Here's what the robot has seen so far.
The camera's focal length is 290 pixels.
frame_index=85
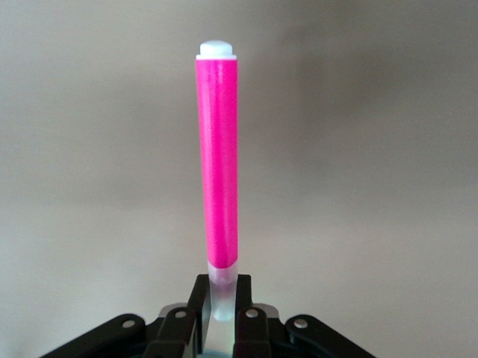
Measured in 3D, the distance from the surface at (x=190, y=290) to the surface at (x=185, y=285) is 0.014 metres.
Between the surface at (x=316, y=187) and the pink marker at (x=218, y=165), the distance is 0.157 metres.
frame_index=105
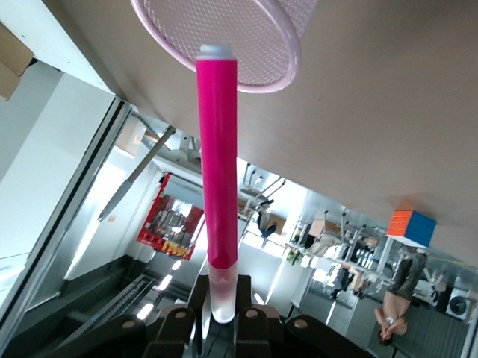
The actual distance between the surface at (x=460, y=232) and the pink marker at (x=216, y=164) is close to 0.698 metres.
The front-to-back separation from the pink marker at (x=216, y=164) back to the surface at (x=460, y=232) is 0.503 metres.
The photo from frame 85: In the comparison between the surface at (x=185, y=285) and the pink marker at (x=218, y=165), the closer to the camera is the pink marker at (x=218, y=165).
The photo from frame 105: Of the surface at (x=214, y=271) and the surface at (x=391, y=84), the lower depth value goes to the surface at (x=214, y=271).
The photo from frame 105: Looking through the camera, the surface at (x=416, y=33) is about 0.206 metres away.
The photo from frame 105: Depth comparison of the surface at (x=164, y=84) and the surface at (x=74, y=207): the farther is the surface at (x=74, y=207).
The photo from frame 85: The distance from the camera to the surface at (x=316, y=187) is 0.257 metres.
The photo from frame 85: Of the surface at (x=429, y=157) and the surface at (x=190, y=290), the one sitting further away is the surface at (x=190, y=290).
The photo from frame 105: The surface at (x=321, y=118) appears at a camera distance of 0.392 metres.
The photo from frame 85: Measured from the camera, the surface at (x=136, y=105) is 0.229 metres away.
